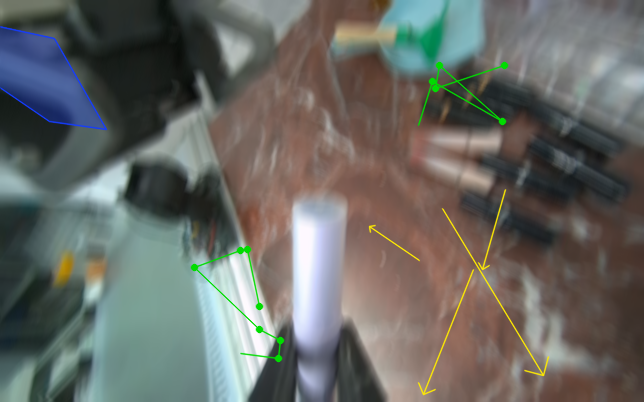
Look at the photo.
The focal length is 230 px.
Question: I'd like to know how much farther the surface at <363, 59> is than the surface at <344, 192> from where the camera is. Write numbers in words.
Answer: six centimetres

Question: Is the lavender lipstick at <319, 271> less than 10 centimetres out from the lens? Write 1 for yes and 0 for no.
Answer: 1

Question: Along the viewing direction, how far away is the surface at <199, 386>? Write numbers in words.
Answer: thirty-six centimetres

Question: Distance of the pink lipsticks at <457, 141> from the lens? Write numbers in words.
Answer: twenty-five centimetres

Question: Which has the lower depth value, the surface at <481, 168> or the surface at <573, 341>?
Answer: the surface at <573, 341>

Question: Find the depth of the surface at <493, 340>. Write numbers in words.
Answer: twenty-one centimetres

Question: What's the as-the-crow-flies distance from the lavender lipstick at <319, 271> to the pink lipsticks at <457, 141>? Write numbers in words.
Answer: twenty-six centimetres

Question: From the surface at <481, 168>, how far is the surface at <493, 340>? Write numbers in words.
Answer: fifteen centimetres

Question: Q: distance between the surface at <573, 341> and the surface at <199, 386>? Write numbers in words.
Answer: forty-six centimetres

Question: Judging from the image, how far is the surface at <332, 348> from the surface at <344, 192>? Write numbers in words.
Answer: twenty-six centimetres

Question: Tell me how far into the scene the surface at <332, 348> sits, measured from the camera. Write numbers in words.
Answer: eight centimetres

